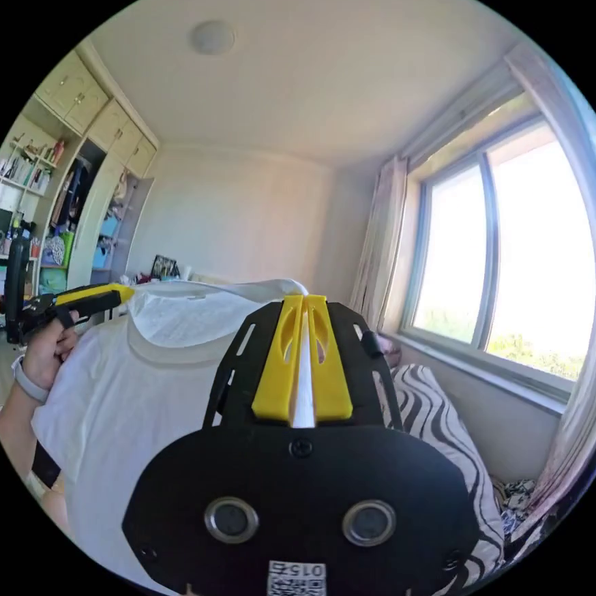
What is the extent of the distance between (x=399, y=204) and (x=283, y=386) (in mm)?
2216

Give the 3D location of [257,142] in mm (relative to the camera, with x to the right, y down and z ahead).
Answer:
(-566, -2092, 2059)

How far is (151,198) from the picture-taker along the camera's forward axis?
2.06 metres

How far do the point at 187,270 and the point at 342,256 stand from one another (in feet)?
6.55

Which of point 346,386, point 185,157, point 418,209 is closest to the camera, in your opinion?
point 346,386

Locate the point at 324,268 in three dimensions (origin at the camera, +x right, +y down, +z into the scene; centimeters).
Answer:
(34.3, -38.2, 241.5)

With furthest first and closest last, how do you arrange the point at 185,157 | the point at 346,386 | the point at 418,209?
the point at 185,157
the point at 418,209
the point at 346,386

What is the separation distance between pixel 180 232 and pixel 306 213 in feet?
5.54

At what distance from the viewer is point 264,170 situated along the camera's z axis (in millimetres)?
2240

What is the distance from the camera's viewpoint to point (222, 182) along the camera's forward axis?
2193 millimetres

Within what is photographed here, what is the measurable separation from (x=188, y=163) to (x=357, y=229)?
2.60m

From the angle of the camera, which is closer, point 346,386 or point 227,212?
point 346,386

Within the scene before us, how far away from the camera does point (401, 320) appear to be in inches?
73.21

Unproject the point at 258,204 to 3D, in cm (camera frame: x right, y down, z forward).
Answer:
(-51.0, -119.3, 227.5)

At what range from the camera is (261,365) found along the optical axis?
0.243 ft

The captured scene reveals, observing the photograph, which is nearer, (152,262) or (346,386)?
(346,386)

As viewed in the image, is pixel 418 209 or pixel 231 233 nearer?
pixel 418 209

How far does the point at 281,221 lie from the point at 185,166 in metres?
1.69

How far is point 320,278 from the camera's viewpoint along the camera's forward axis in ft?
7.94

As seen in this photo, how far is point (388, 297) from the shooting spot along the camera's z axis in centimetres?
179.8

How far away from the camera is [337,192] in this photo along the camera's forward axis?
2.36 m

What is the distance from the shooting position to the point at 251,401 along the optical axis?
0.06m

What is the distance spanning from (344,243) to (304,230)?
0.55m
